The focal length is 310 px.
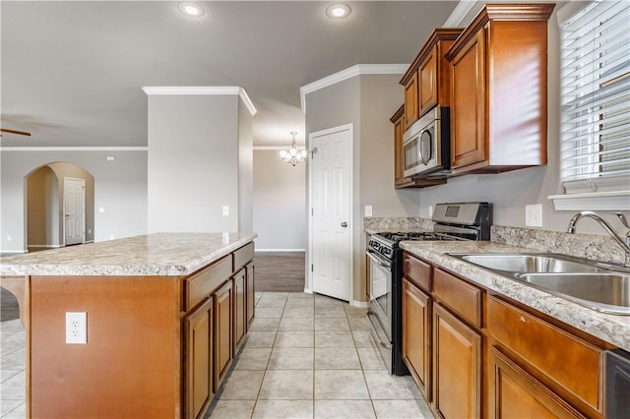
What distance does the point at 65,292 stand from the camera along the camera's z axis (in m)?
1.17

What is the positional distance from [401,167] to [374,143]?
20.3 inches

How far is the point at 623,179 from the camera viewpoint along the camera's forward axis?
119cm

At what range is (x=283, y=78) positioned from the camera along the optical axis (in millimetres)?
3867

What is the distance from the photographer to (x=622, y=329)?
1.97 ft

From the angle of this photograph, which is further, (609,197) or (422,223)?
(422,223)

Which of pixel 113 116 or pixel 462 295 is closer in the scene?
pixel 462 295

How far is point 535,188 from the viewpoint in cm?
167

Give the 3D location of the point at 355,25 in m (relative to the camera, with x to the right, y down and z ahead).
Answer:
(0.36, -1.64, 2.76)

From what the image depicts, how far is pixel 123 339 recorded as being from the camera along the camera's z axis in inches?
46.8

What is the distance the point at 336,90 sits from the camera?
3820 mm

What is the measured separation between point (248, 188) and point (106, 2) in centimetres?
289

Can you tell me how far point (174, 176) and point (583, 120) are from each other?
4.18 metres

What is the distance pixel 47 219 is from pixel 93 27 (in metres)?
8.08

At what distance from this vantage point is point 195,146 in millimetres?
4176

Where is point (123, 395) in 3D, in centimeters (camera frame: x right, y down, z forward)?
(-73, 71, 119)

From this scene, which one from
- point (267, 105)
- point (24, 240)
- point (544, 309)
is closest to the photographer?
point (544, 309)

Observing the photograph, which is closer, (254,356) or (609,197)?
(609,197)

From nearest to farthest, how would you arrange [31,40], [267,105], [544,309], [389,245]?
[544,309] < [389,245] < [31,40] < [267,105]

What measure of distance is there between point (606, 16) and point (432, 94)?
89cm

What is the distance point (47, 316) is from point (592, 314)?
170 cm

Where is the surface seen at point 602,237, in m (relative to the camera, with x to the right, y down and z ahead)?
(1.17, 0.11, 1.26)

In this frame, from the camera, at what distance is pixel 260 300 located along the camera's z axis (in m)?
3.74
